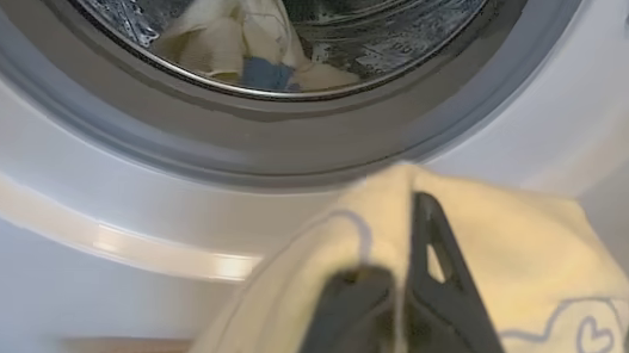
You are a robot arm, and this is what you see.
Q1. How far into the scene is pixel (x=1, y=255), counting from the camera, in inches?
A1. 16.7

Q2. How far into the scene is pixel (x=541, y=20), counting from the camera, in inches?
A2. 11.1

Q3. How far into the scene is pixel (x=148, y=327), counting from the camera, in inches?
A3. 18.8

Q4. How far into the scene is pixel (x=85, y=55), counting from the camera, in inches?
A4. 14.6

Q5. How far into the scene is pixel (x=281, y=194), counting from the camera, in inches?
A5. 15.6

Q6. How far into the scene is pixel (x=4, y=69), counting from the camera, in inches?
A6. 13.3

